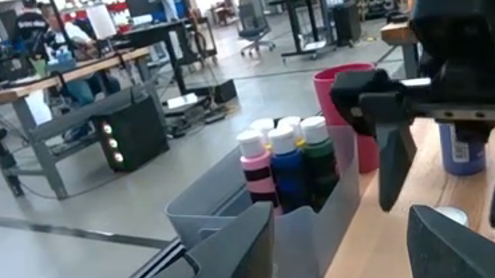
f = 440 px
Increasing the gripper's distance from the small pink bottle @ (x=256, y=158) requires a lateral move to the right.
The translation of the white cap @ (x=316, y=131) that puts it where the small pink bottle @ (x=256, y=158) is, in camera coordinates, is 63 mm left, 26 mm down and 36 mm forward.
